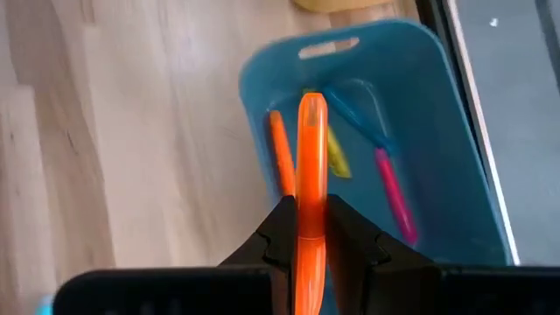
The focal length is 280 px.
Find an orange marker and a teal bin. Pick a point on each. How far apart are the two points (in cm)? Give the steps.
Orange marker: pixel (311, 157), depth ≈ 9.9 cm
Teal bin: pixel (455, 175), depth ≈ 21.3 cm
Difference in the image plane ≈ 12.0 cm
Depth difference = 21.3 - 9.9 = 11.4 cm
Distance = sqrt(difference in the image plane^2 + depth difference^2) = sqrt(12.0^2 + 11.4^2) = 16.6 cm
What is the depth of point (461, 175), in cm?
20.8
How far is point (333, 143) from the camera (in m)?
0.255
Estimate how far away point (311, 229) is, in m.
0.096
